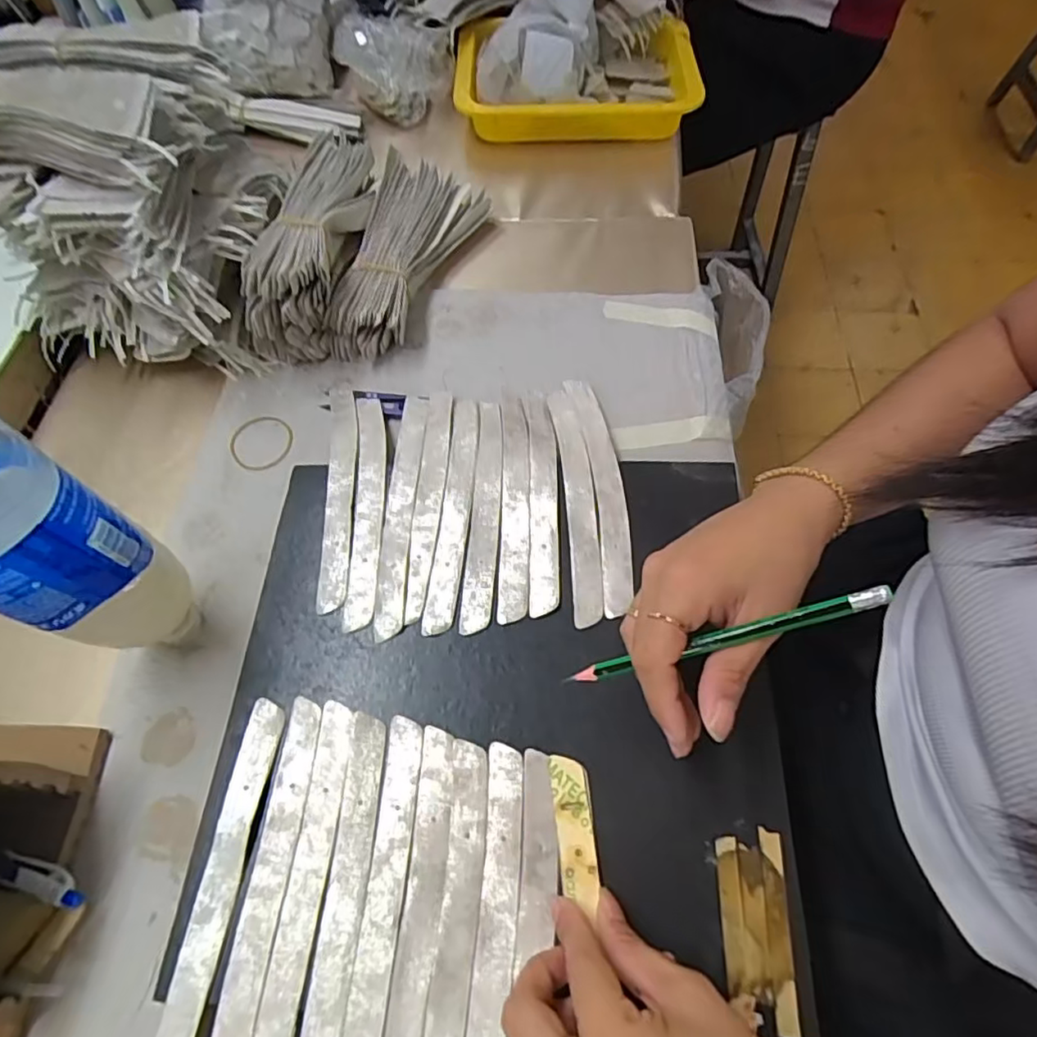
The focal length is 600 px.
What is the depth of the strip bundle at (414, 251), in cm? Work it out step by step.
Edges: (430, 163), (354, 360)
Actual size parallel to the image plane ≈ 18.1 cm
Size in the image = √((430 − 354)² + (360 − 163)²) = 211 px
Distance from the camera = focal length × actual size ÷ size in the image = 600 × 18.1 ÷ 211 = 51.5 cm
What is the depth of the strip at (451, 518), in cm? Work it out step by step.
Edges: (471, 400), (435, 634)
Actual size parallel to the image plane ≈ 16.2 cm
Size in the image = √((471 − 435)² + (634 − 400)²) = 237 px
Distance from the camera = focal length × actual size ÷ size in the image = 600 × 16.2 ÷ 237 = 41.0 cm
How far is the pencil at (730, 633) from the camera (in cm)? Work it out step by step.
Edges: (569, 681), (892, 592)
Actual size parallel to the image plane ≈ 15.2 cm
Size in the image = √((892 − 569)² + (681 − 592)²) = 335 px
Distance from the camera = focal length × actual size ÷ size in the image = 600 × 15.2 ÷ 335 = 27.2 cm
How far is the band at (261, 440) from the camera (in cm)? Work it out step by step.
Edges: (228, 443), (293, 443)
Actual size parallel to the image plane ≈ 4.9 cm
Size in the image = 293 − 228 = 65 px
Distance from the camera = focal length × actual size ÷ size in the image = 600 × 4.9 ÷ 65 = 45.2 cm
